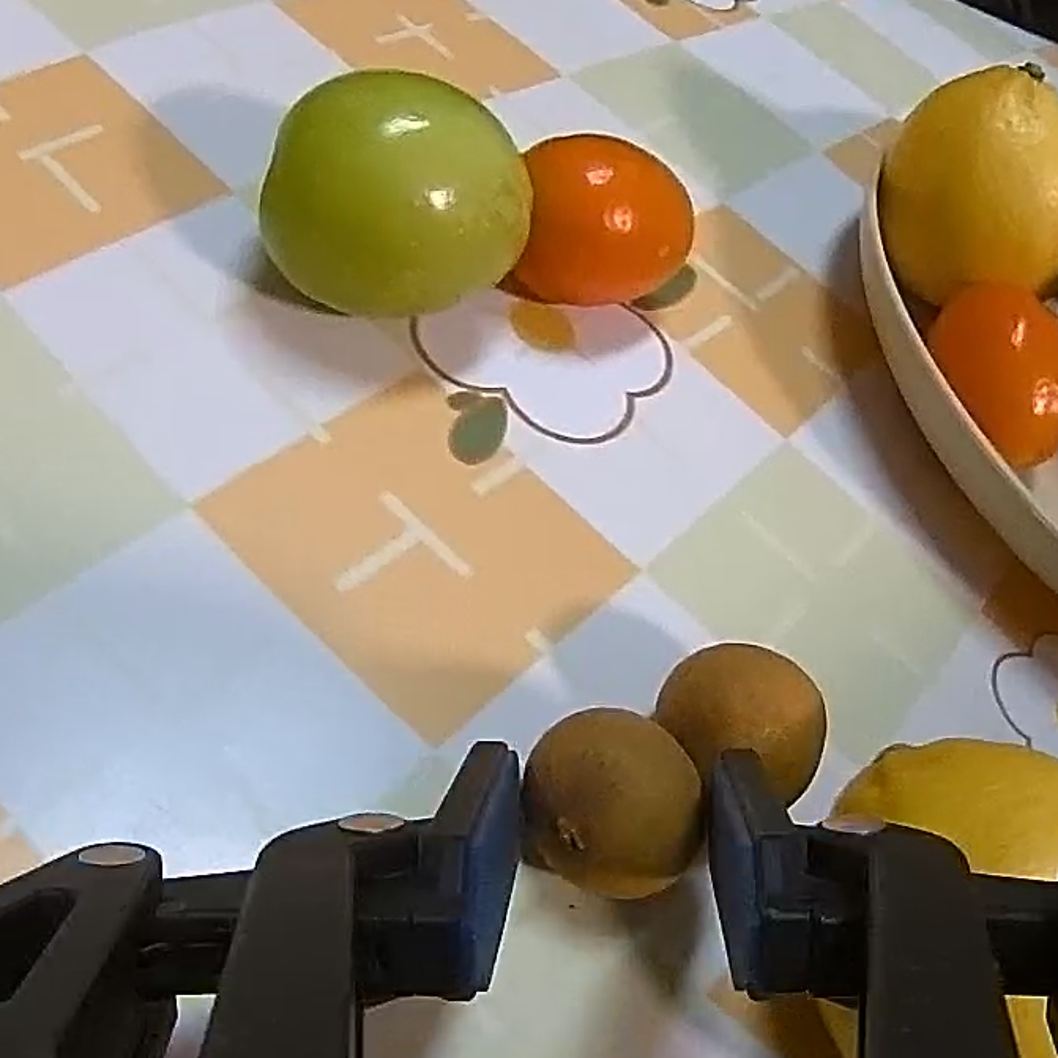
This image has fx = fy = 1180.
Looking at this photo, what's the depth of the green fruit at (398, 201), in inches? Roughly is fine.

7

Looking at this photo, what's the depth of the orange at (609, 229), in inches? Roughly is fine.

9

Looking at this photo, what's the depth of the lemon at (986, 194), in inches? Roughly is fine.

10

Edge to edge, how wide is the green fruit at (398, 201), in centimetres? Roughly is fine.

5

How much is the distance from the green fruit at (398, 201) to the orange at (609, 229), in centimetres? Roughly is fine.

5

